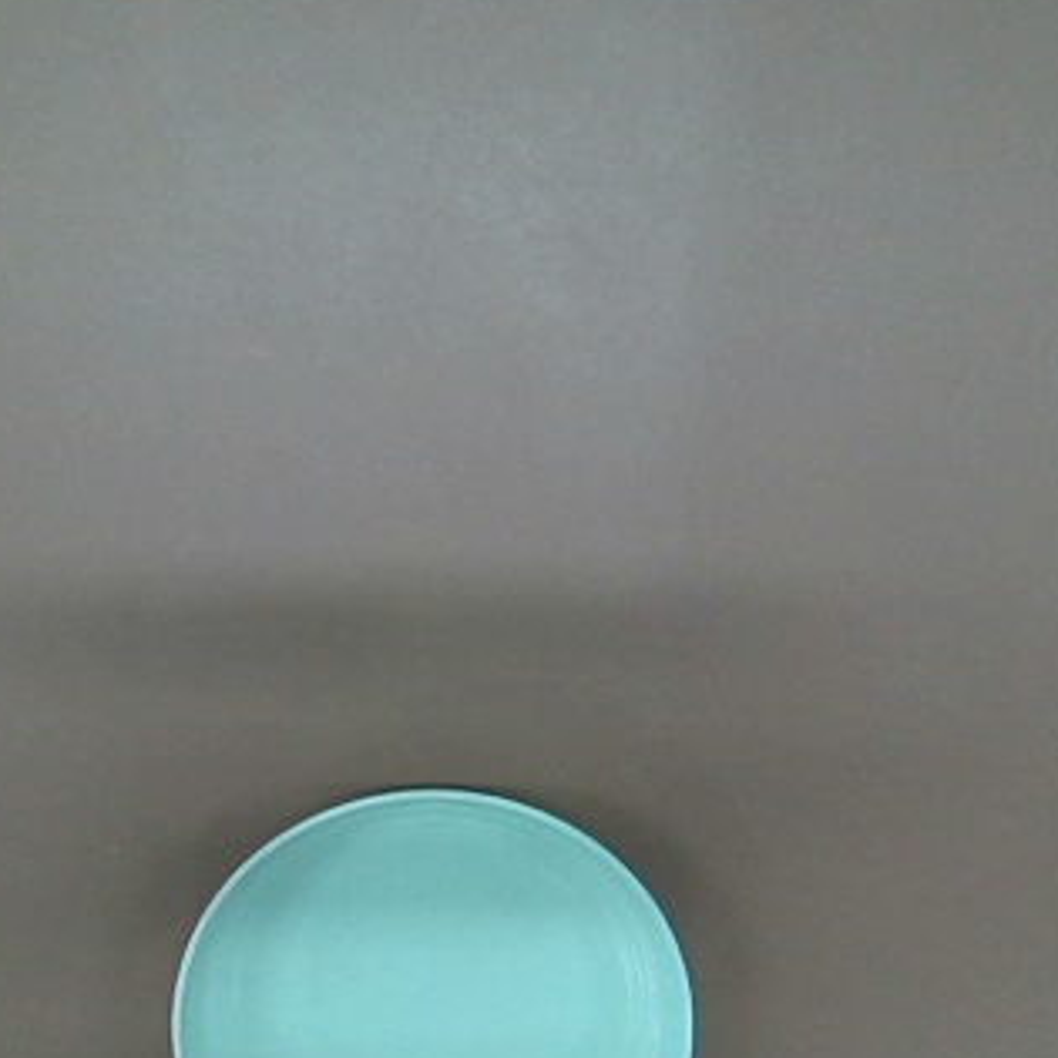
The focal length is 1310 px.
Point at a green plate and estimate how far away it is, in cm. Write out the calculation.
Location: (431, 995)
Edge pixels: (176, 1026), (690, 1026)
Size in the image = 690 − 176 = 514 px
True size ≈ 19.6 cm
Distance = focal length × true size ÷ size in the image = 1310 × 19.6 ÷ 514 = 50.0 cm
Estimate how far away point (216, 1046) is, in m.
0.506
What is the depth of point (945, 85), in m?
0.439
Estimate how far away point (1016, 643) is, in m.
0.486
